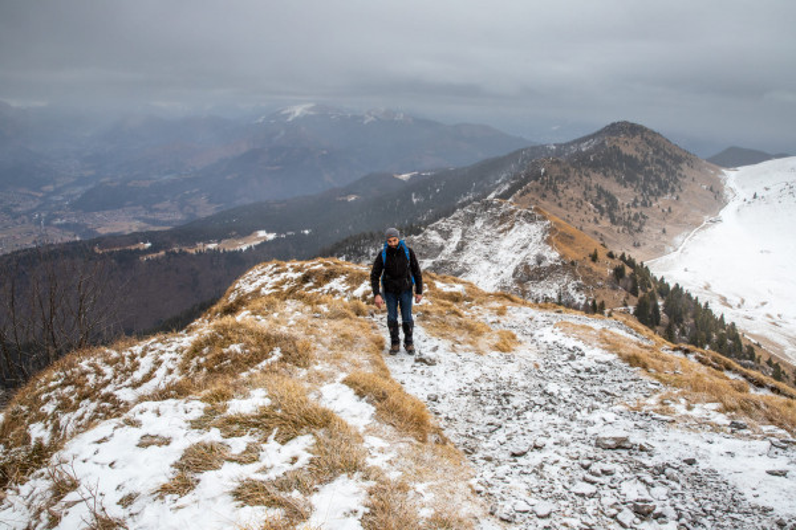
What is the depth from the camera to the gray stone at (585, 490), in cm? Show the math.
Edge pixels: (573, 486), (596, 492)
Physical size parallel to the image plane ≈ 33.4 cm
Size in pixels = √((596 - 573)² + (492 - 486)²) = 24 px
Focal length ≈ 350 px
Distance = focal length × physical size / size in pixels = 350 × 33.4 / 24 = 487.1 cm
